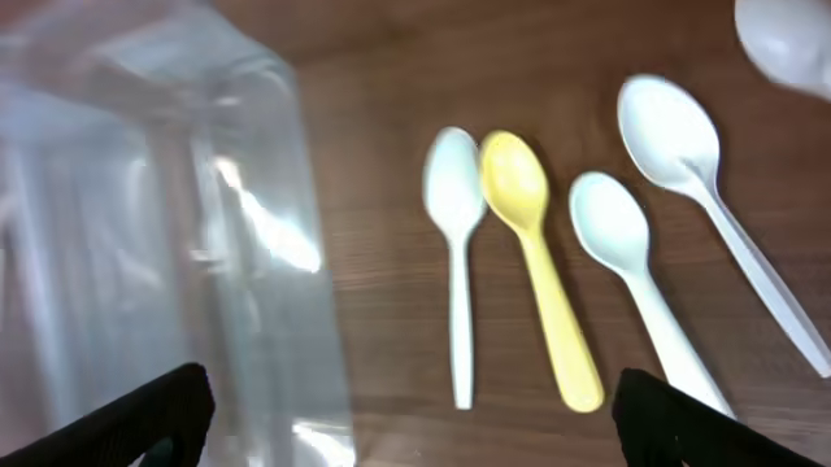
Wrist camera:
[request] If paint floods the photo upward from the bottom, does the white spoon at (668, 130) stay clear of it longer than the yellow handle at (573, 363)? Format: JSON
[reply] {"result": "yes"}
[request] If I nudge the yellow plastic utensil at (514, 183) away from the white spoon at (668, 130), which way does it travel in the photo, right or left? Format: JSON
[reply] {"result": "left"}
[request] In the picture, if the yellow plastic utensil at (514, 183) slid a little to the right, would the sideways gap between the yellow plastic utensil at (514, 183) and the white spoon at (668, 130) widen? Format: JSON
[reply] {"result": "no"}
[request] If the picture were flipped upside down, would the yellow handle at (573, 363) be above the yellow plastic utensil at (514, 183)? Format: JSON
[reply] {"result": "yes"}
